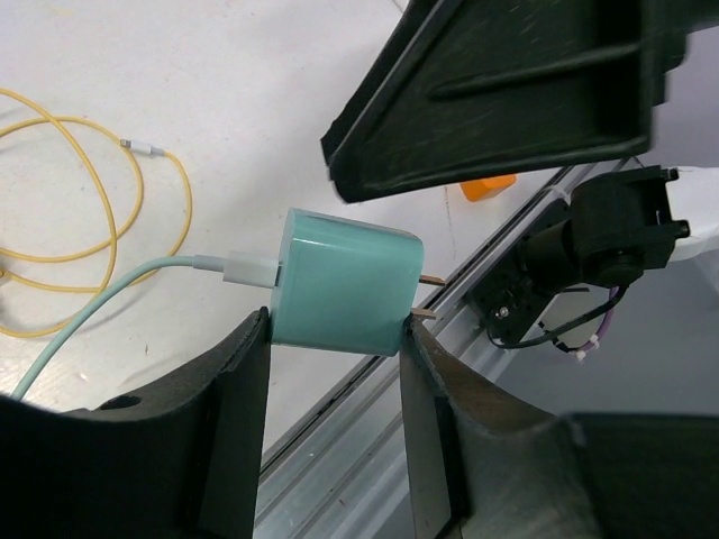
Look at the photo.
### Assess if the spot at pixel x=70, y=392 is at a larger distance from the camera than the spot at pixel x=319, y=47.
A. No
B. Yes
A. No

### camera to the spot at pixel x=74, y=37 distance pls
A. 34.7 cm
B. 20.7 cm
A. 34.7 cm

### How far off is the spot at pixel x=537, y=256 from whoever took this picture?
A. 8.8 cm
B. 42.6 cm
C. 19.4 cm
B. 42.6 cm

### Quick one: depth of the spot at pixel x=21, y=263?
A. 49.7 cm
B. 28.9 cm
B. 28.9 cm

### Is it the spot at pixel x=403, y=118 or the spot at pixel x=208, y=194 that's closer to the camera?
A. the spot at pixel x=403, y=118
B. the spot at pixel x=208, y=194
A. the spot at pixel x=403, y=118

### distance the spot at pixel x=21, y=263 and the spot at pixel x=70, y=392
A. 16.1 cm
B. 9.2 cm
B. 9.2 cm

